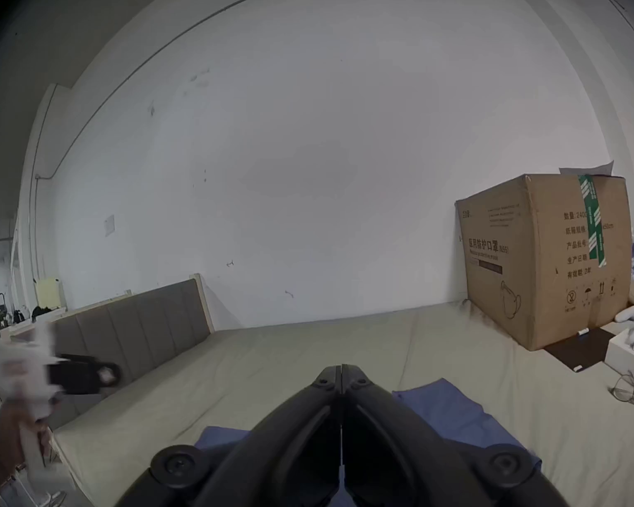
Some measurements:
point (x=135, y=326) further from lens than point (x=257, y=292)
(A) No
(B) Yes
=> (A) No
Is the camera closer to point (x=502, y=342) than to point (x=175, y=187)?
(A) No
(B) Yes
=> (B) Yes
Point (x=505, y=179) — depth?
(A) 933 mm
(B) 1813 mm
(C) 480 mm
(D) 247 mm
=> (A) 933 mm
Distance from camera to point (x=417, y=373): does it exceed 200 mm?
(A) No
(B) Yes
=> (B) Yes
Give me the direct distance from point (x=505, y=179) to point (x=417, y=373).
(A) 703 mm
(B) 1101 mm
=> (B) 1101 mm
Quick one: depth of point (x=244, y=270)?
(A) 693 mm
(B) 1310 mm
=> (B) 1310 mm
Say how far point (x=244, y=270) is from point (x=257, y=292).
(A) 150 mm
(B) 83 mm
(C) 46 mm
=> (A) 150 mm
dist point (x=175, y=187) to point (x=502, y=342)?
(A) 438 mm
(B) 914 mm
(C) 1910 mm
(D) 210 mm
=> (C) 1910 mm
